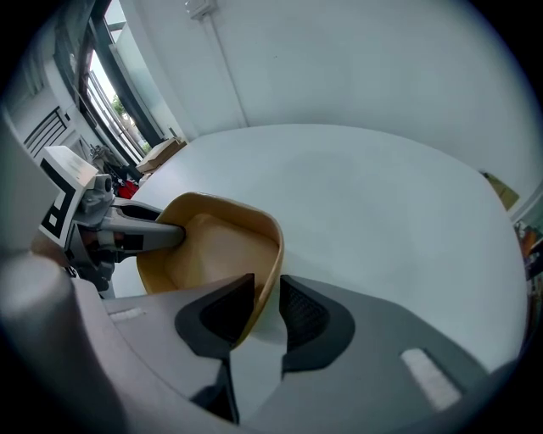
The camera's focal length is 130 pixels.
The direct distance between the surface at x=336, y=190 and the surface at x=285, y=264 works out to 0.122 meters.
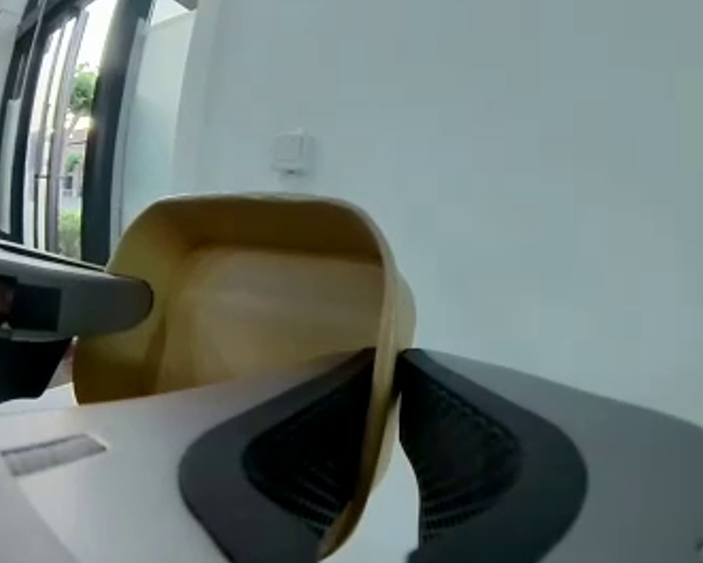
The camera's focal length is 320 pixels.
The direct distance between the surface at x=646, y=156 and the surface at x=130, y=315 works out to 0.703 meters.
